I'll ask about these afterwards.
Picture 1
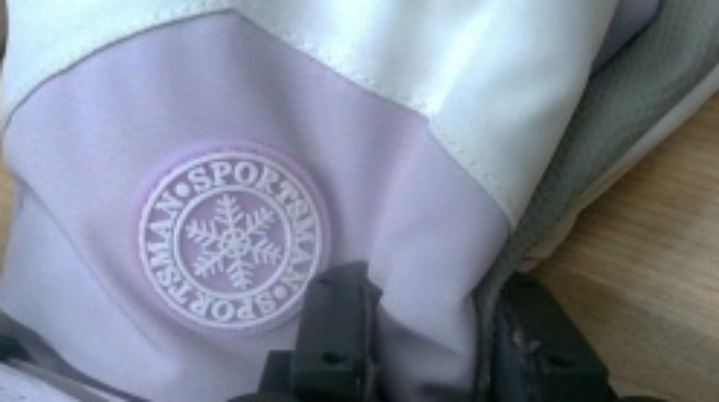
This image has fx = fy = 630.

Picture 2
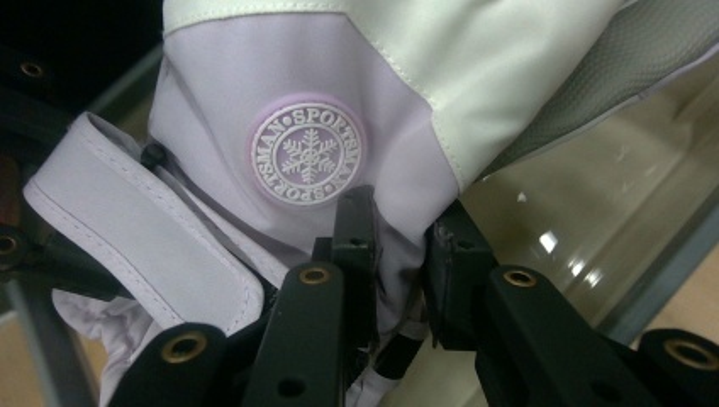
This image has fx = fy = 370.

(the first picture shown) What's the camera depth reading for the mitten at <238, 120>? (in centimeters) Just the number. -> 8
